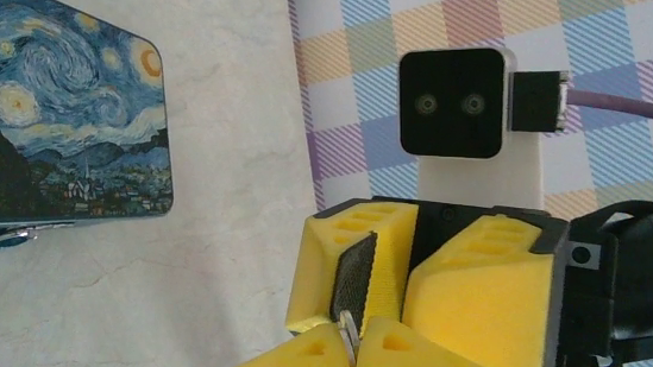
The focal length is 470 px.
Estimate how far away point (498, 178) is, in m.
0.181
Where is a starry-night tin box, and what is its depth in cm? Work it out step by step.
Position in the image: (73, 144)
Opposite edges: (73, 8), (73, 221)
Span in pixels = 221 - 8 = 213 px
Physical span ~ 12.7 cm
Distance = focal length * physical span / span in pixels = 470 * 12.7 / 213 = 28.0 cm
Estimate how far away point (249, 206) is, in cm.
57.4
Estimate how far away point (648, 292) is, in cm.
20.5
